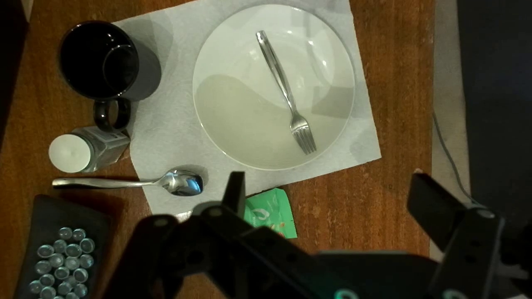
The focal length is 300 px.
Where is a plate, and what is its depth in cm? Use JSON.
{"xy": [242, 111], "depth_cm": 43.2}
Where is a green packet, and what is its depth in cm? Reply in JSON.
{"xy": [268, 211], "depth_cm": 43.9}
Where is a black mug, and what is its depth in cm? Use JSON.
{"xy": [109, 65], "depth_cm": 40.6}
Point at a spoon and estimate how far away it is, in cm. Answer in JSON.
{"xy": [181, 182], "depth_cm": 41.9}
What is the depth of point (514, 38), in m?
1.237
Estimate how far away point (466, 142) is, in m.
1.291
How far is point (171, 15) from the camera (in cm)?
41.2
